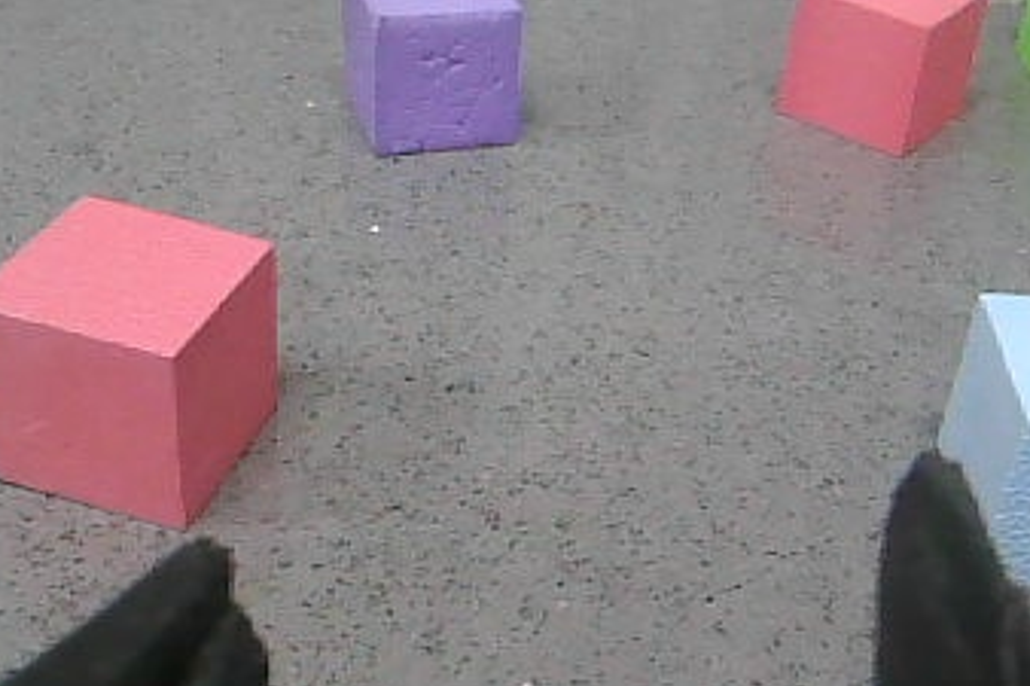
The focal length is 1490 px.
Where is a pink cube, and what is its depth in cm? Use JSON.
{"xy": [123, 339], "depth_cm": 38.5}
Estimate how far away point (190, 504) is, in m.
0.416
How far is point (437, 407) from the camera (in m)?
0.469
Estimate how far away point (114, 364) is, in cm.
38.7
